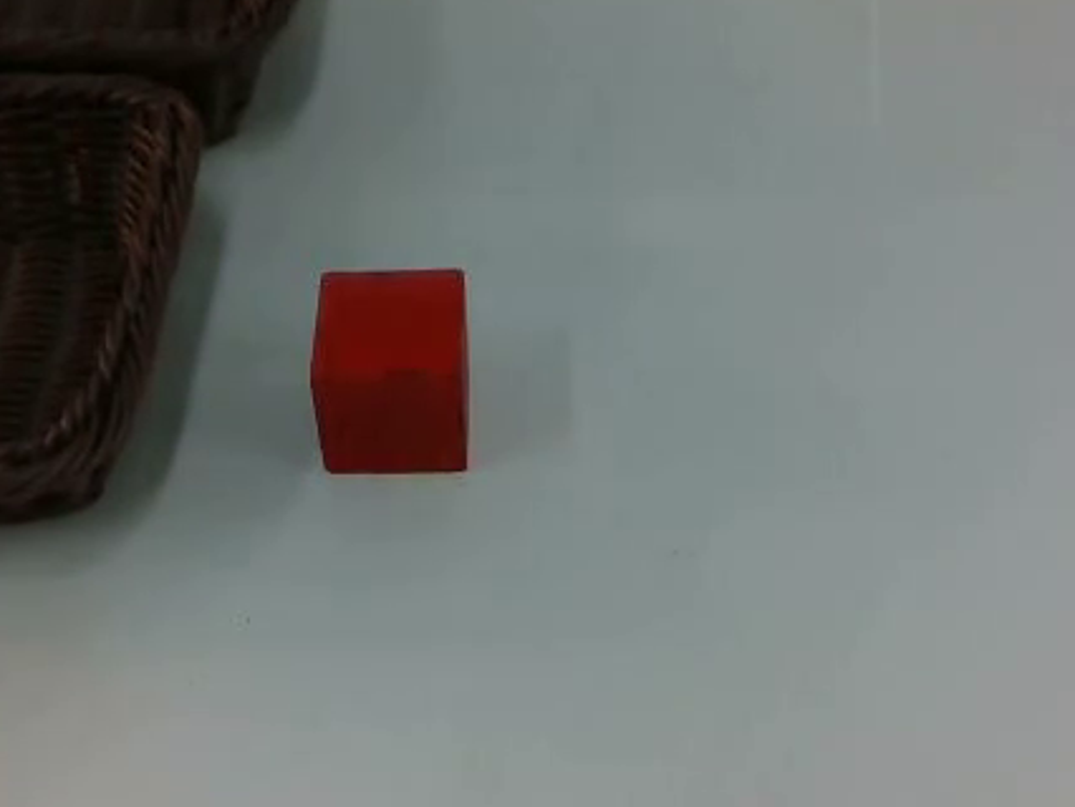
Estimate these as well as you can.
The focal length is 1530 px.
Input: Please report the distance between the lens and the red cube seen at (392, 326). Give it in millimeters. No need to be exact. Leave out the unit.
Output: 494
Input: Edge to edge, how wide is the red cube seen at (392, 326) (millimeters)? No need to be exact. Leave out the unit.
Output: 49
